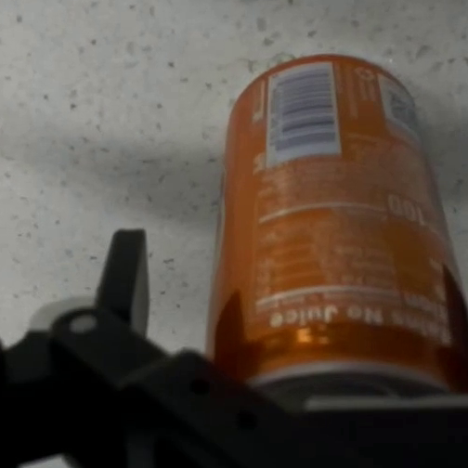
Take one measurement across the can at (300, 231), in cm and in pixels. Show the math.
Physical size: about 5.3 cm
Opposite edges: (218, 238), (444, 220)
Apparent size = sqrt((444 - 218)^2 + (238 - 220)^2) = 227 px
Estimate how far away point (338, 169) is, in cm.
15.4
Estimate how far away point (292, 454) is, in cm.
7.6
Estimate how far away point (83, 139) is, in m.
0.221
